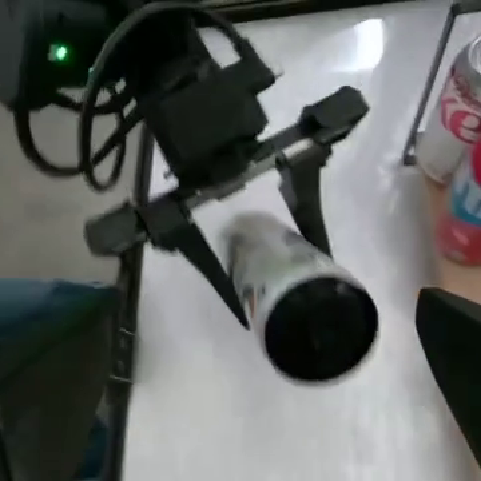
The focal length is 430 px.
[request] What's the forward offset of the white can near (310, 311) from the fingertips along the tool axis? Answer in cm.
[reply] 7.6 centimetres
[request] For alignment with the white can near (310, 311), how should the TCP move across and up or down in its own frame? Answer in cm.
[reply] 2.6 centimetres to the right, 4.3 centimetres down
